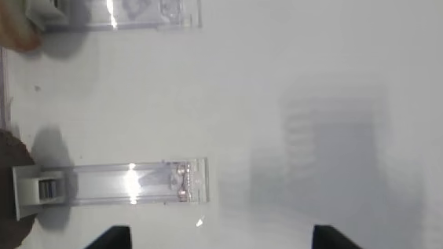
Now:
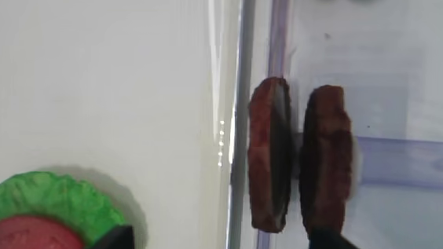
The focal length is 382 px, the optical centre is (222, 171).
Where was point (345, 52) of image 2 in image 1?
[53, 98]
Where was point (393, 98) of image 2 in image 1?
[98, 132]
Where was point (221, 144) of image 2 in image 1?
out of view
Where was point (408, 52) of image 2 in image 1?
[103, 95]
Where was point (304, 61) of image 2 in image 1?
[21, 108]
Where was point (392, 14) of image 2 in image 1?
[85, 66]
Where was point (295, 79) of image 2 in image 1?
[16, 124]
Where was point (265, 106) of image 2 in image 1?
out of view
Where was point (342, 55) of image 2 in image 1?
[51, 101]
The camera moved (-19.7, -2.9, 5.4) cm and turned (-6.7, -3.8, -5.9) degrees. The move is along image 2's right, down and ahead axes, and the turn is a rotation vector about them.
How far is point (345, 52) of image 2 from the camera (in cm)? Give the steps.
Same point in image 1: (53, 98)
Lens distortion: small
Without the rotation = (53, 98) rotated by (6.7, 3.8, 5.9) degrees = (88, 37)
Disparity in x = 88 − 345 = -257 px
Pixels from centre = 88 − 222 = -134 px
Depth = (focal length × move right − pixels from centre × move ahead) ÷ disparity = (382 × (-19.7) − (-134) × 5.4) ÷ (-257) = (-7525.4 − (-723.6)) ÷ (-257) = -6801.8 ÷ (-257) = 26.5 cm
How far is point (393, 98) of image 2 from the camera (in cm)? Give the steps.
Same point in image 1: (98, 132)
Lens distortion: small
Without the rotation = (98, 132) rotated by (6.7, 3.8, 5.9) degrees = (130, 76)
Disparity in x = 130 − 393 = -263 px
Pixels from centre = 130 − 222 = -92 px
Depth = (focal length × move right − pixels from centre × move ahead) ÷ disparity = (382 × (-19.7) − (-92) × 5.4) ÷ (-263) = (-7525.4 − (-496.8)) ÷ (-263) = -7028.6 ÷ (-263) = 26.7 cm
